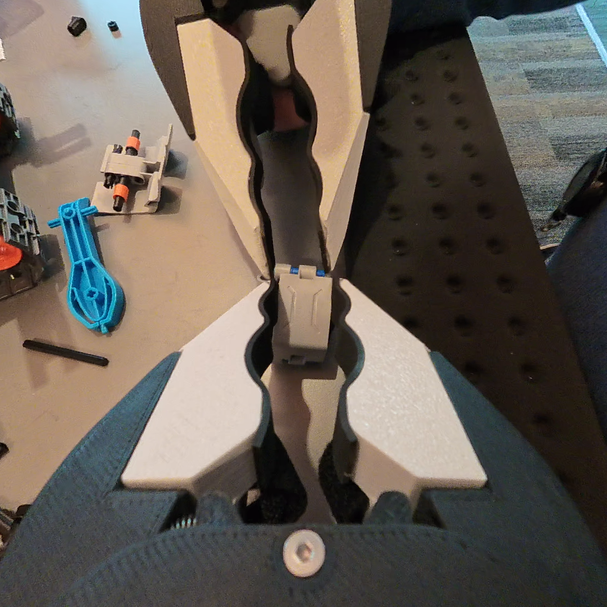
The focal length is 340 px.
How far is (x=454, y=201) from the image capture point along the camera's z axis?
7.14 inches

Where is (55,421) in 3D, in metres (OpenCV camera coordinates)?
(-0.122, 0.059, 0.165)

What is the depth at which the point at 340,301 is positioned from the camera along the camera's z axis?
0.394ft

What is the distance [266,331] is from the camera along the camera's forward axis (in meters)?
0.103

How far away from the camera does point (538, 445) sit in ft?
0.424

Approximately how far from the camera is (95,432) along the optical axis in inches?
2.78

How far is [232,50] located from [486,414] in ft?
0.496

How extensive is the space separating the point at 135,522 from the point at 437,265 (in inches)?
6.10

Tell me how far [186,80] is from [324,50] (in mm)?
54

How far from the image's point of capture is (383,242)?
173 millimetres

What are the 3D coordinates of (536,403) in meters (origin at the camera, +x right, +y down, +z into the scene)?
(0.096, 0.042, 0.136)

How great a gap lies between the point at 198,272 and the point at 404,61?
19.3cm

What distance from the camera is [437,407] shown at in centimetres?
7.6

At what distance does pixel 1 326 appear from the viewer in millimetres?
189

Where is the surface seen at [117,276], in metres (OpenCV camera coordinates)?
(-0.107, -0.015, 0.198)

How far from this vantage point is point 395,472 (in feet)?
0.205
